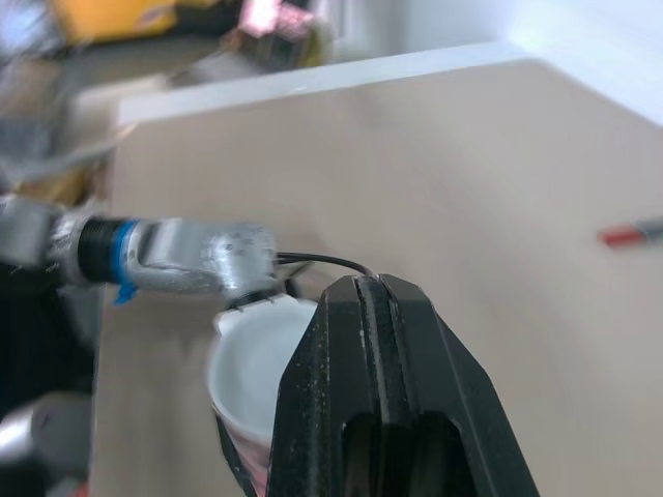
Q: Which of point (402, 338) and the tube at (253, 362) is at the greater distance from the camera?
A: the tube at (253, 362)
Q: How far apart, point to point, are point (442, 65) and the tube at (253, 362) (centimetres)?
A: 77.8 centimetres
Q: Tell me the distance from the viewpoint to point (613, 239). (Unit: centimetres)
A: 44.1 centimetres
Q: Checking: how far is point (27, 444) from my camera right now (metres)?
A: 0.337 metres
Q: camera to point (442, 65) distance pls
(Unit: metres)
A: 0.802 metres
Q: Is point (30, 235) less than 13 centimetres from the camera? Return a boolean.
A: false
